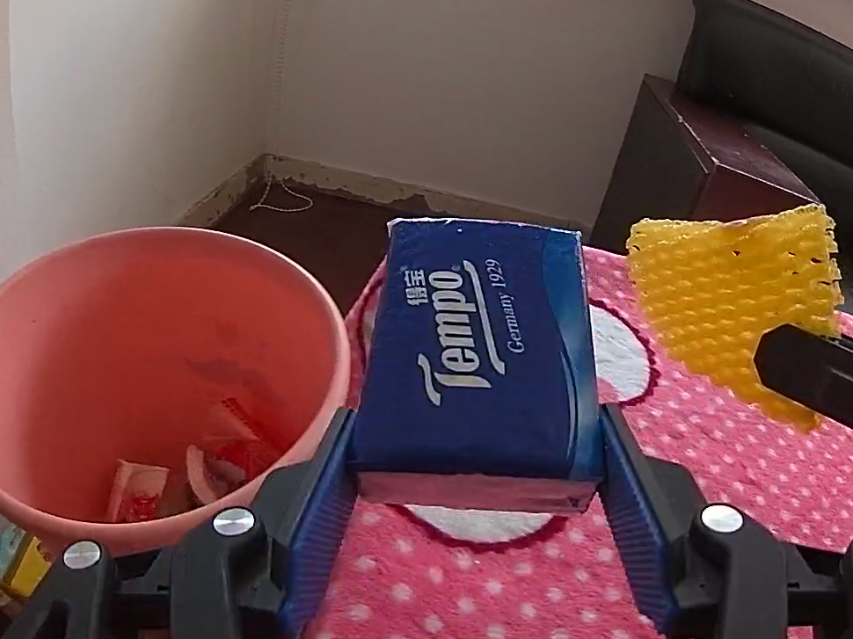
Pretend the robot grabs the pink bin at (100, 358) and brings it to the blue Tempo tissue pack. Does the gripper carry it left or right in the frame? -> right
Does the blue Tempo tissue pack measure over 1 in across? -> yep
